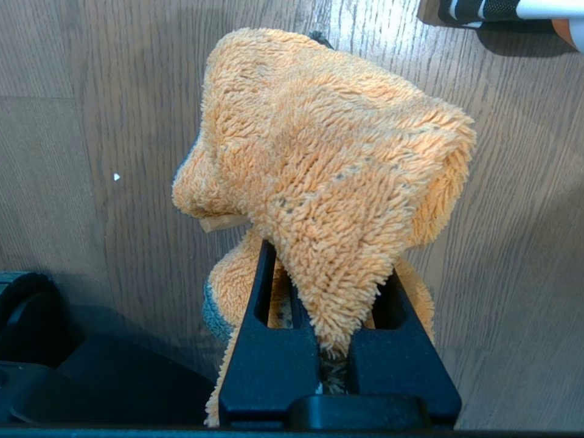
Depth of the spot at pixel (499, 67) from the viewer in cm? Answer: 37.5 centimetres
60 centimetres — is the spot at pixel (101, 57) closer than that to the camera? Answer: yes
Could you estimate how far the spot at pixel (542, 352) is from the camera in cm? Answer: 51.6 centimetres
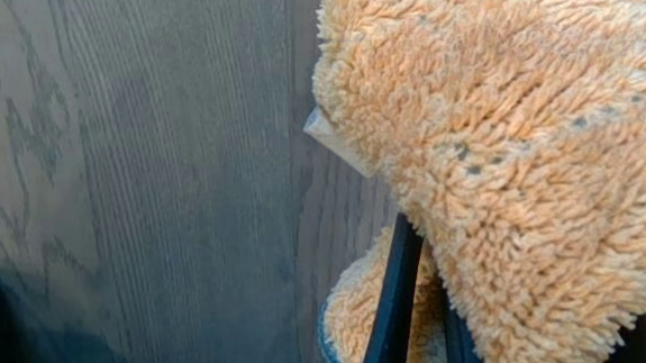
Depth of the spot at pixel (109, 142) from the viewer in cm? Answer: 46.1 centimetres
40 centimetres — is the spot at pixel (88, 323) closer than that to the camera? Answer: no
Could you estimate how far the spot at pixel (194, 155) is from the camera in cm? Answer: 45.4 centimetres
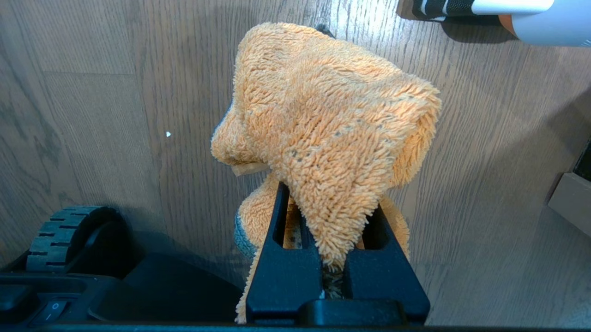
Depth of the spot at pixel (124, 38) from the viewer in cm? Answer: 37.8 centimetres
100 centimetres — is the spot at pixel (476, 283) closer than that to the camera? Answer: yes
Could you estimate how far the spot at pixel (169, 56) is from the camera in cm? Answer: 38.4 centimetres
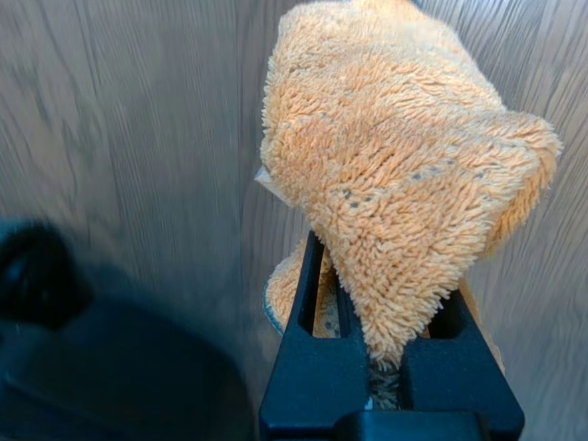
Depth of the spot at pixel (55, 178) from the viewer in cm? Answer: 45.4 centimetres
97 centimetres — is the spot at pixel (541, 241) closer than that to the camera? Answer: yes
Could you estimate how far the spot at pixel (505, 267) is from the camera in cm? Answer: 44.0 centimetres
